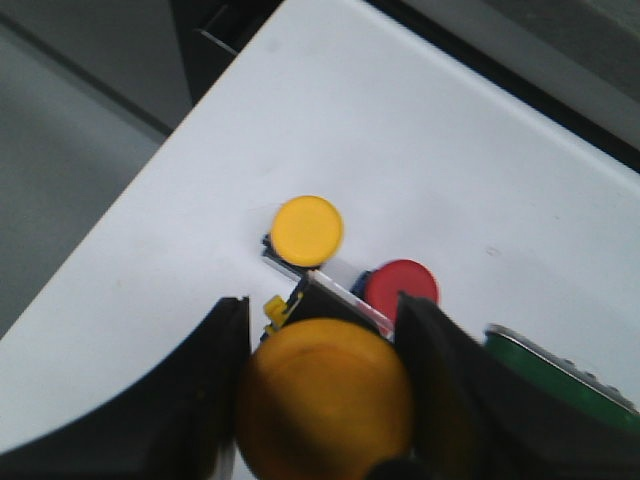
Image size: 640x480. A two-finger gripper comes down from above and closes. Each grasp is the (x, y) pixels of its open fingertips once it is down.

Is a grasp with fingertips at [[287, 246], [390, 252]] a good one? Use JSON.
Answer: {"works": false, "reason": "finger_hits_object"}

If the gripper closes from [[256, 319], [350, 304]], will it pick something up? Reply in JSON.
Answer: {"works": false, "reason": "misses"}

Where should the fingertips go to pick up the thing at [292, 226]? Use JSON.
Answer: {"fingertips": [[255, 220], [350, 261]]}

